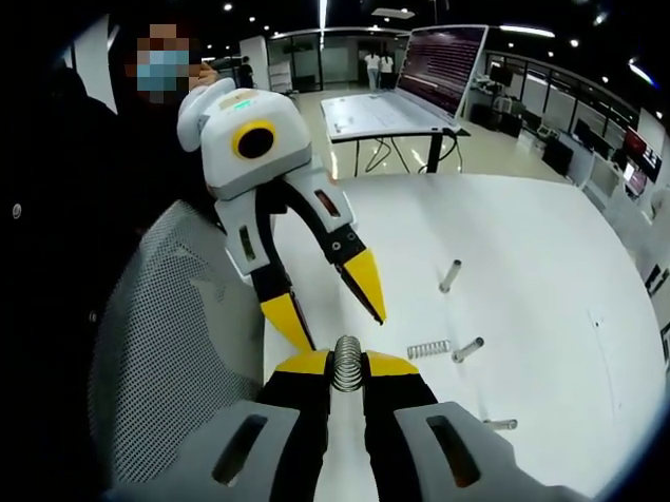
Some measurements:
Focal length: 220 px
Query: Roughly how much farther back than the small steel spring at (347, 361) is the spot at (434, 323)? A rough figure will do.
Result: 15 centimetres.
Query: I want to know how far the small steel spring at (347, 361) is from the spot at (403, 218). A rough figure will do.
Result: 33 centimetres.
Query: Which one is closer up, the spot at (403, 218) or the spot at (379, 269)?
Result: The spot at (379, 269).
